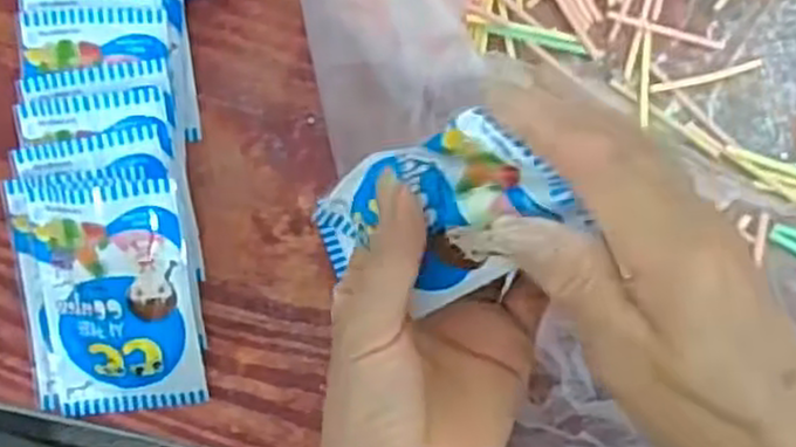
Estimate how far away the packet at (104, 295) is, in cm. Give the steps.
Edge pixels: (88, 172), (128, 413)
Real size: about 10.7 cm
Size in pixels = sqrt((128 - 88)^2 + (413 - 172)^2) = 244 px
Focal length: about 880 px
Distance from the camera = focal length * real size / size in pixels = 880 * 10.7 / 244 = 38.6 cm
